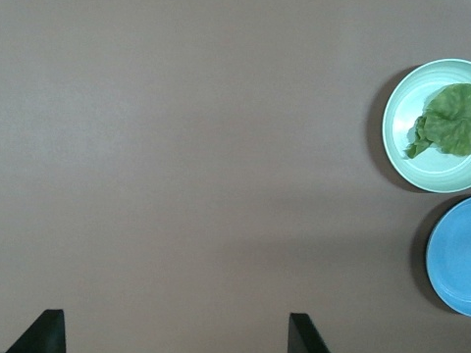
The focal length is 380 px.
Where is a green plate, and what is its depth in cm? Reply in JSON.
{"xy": [439, 173], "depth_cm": 58.4}
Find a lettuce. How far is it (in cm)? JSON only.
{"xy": [449, 124], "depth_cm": 56.8}
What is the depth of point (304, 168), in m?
0.587
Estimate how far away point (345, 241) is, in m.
0.598
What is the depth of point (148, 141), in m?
0.578
